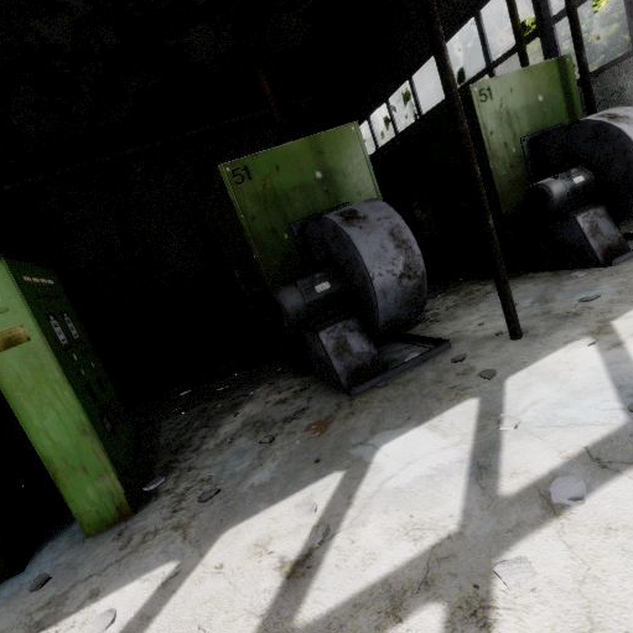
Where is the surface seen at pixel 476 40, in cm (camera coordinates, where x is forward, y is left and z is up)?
(2280, -860, 1486)

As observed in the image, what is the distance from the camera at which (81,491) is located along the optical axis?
3.30 metres

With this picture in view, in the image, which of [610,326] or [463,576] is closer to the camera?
[463,576]

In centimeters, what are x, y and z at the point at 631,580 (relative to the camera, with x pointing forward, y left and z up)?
(155, -124, -105)

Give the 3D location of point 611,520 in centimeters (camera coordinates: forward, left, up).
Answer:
(183, -137, -95)

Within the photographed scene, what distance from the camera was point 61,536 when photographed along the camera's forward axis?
3522mm

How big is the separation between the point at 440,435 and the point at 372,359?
1.65 metres

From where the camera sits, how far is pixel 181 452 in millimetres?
4484

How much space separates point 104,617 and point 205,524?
0.82 metres

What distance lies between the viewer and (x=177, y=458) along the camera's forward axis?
4342 mm

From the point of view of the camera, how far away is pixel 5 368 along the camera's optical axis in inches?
122

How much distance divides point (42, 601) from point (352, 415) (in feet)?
9.29

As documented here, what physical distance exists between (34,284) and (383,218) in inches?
136

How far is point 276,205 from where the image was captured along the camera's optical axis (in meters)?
5.29

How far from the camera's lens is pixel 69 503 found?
3276 millimetres

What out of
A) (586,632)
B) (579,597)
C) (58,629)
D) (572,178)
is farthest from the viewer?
(572,178)

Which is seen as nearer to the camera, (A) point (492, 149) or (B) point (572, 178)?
(B) point (572, 178)

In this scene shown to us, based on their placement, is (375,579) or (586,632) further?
(375,579)

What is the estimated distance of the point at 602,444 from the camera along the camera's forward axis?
2.33m

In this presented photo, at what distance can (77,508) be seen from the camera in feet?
10.8

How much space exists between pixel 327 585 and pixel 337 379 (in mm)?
2554

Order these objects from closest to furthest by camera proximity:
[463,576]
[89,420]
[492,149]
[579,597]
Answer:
[579,597] < [463,576] < [89,420] < [492,149]

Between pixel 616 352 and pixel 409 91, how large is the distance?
25.1m
